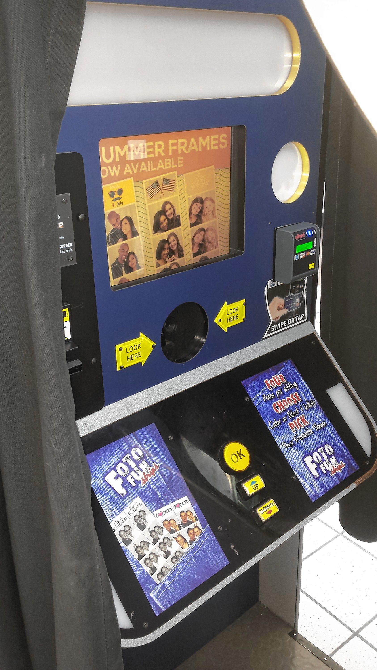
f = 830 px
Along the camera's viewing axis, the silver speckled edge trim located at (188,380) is 1.632 m out.
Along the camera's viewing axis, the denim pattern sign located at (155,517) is 1.518 m out.
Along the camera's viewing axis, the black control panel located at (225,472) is 1.622 m out.
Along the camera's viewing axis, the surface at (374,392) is 2.168 m out.
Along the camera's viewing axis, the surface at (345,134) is 1.971 m out.
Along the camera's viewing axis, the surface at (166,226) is 1.566 m out.
